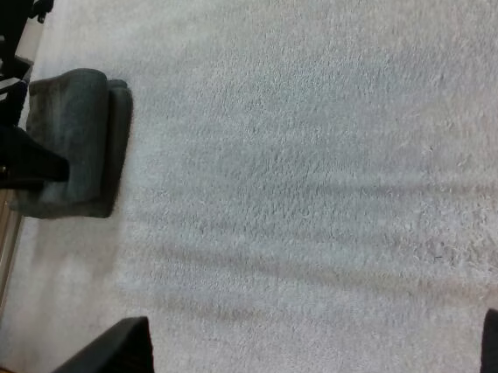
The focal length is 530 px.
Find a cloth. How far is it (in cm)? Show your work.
Pixel: (80, 113)
Edges: (64, 216), (85, 69)
Size in the image = sqrt((85 - 64)^2 + (216 - 69)^2) = 148 px
Actual size ≈ 16.4 cm
Distance from the camera = focal length * actual size / size in the image = 530 * 16.4 / 148 = 58.7 cm
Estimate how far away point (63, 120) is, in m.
0.590
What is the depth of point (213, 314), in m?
0.456
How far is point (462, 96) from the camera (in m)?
0.372
